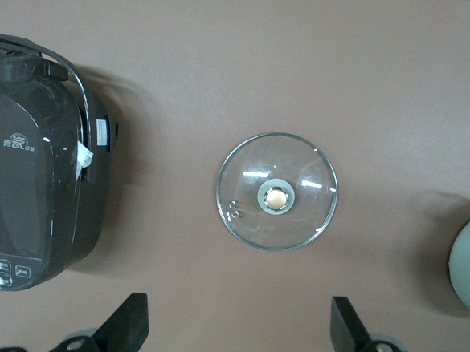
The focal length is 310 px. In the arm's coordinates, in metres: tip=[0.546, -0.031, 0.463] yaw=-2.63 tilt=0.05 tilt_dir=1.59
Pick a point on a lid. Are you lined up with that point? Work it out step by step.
Lid: at (277, 182)
Spot straight below the gripper: (260, 197)
Error right in the picture ≈ 0.033 m
Error up in the picture ≈ 0.028 m
Picture right, in the arm's axes = (cos(yaw), sin(yaw)) = (cos(-2.63), sin(-2.63)) = (-0.872, -0.490)
Picture up, in the arm's axes = (-sin(yaw), cos(yaw)) = (0.490, -0.872)
Move = error right · picture right + error up · picture up = 0.033 · (-0.872, -0.490) + 0.028 · (0.490, -0.872) = (-0.015, -0.041) m
New position = tip + move = (0.546, -0.031) + (-0.015, -0.041) = (0.531, -0.072) m
Distance to move = √((-0.015)² + (-0.041)²) = 0.044 m
Lined up (within 0.02 m)? 0.044 ≥ 0.02, so no
